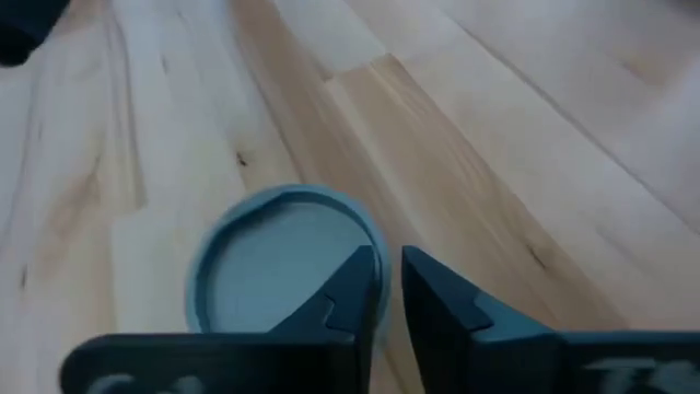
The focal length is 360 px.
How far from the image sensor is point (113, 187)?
0.624 feet

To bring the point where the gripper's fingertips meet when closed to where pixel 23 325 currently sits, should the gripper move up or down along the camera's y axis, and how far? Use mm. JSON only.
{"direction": "down", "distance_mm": 37}

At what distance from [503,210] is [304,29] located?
174 millimetres

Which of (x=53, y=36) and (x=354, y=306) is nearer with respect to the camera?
(x=354, y=306)

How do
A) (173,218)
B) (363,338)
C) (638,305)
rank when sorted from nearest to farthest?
1. (363,338)
2. (638,305)
3. (173,218)

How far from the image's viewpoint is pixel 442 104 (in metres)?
0.180

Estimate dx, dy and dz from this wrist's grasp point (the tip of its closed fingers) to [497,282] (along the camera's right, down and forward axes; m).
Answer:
(0.044, 0.012, 0.023)

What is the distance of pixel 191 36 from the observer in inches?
9.88

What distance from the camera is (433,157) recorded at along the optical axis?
0.542 ft

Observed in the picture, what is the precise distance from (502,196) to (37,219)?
0.236m

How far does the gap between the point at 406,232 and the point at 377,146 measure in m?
0.048

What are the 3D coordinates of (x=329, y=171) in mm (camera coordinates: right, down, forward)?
(-11, -14, 171)

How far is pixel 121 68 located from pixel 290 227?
21.3cm

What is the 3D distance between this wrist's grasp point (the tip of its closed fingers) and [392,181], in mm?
60

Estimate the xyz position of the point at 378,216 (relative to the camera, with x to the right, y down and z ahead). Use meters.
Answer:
(0.011, 0.007, 0.154)

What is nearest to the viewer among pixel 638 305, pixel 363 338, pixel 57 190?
pixel 363 338

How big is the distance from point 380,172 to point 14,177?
217mm

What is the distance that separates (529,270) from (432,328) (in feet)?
0.243

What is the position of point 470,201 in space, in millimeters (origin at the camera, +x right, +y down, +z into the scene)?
(50, 1, 150)

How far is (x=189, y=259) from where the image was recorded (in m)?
0.160

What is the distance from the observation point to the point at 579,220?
5.45 inches

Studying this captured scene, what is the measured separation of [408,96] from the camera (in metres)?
0.186

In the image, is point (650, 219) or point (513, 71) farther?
point (513, 71)

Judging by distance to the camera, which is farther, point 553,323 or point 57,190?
point 57,190

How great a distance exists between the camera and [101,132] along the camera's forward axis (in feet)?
0.704

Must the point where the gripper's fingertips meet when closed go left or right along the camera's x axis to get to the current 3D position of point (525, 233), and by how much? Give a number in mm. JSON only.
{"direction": "right", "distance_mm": 58}

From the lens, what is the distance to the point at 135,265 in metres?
0.163
